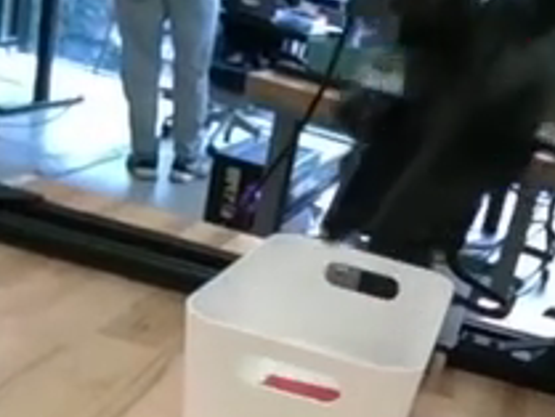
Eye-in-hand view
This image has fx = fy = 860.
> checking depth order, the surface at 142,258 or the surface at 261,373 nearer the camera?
the surface at 261,373
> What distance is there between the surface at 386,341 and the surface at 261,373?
approximately 17.8 centimetres
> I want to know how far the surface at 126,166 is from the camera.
approximately 389.9 centimetres
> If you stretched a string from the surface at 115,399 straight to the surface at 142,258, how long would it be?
approximately 20.8 centimetres
